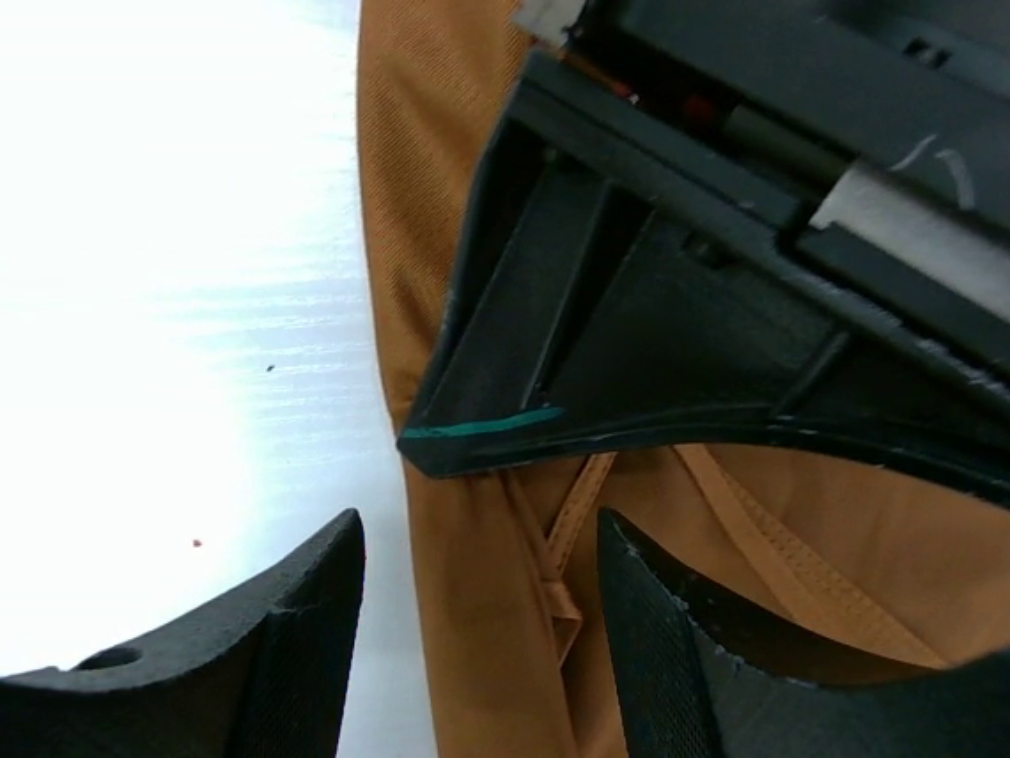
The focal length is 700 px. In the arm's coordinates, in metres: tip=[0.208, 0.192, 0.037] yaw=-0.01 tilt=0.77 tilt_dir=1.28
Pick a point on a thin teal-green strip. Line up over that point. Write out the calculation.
Thin teal-green strip: pixel (481, 425)
Spot straight below the gripper: (453, 498)
Error right in the image ≈ 0.000 m
Error up in the image ≈ 0.021 m
Image right, in the arm's axes = (cos(yaw), sin(yaw)) = (cos(-0.01), sin(-0.01)) = (1.000, -0.010)
Image up, in the arm's axes = (-sin(yaw), cos(yaw)) = (0.010, 1.000)
Move = error right · image right + error up · image up = 0.000 · (1.000, -0.010) + 0.021 · (0.010, 1.000) = (0.000, 0.021) m
Goal = tip + move = (0.208, 0.192) + (0.000, 0.021) = (0.208, 0.213) m
Distance to move = √(0.000² + 0.021²) = 0.021 m
Lined up to begin with (within 0.02 m)? 0.021 ≥ 0.02, so no
